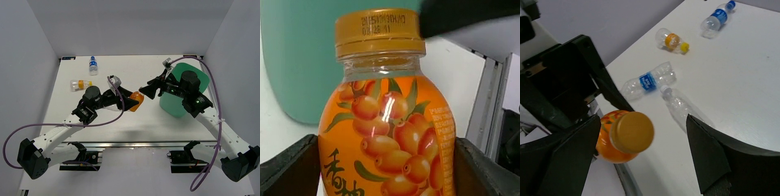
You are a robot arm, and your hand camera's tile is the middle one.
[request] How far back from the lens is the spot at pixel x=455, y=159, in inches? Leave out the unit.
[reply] 5.3
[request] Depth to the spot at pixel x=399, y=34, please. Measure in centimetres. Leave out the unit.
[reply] 13.5
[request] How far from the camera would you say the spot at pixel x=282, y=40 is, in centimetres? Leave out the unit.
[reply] 36.8
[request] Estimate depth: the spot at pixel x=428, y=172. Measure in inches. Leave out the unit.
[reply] 4.9
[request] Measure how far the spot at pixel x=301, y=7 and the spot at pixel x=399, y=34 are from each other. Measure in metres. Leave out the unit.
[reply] 0.213
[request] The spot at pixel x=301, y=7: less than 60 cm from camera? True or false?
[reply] True
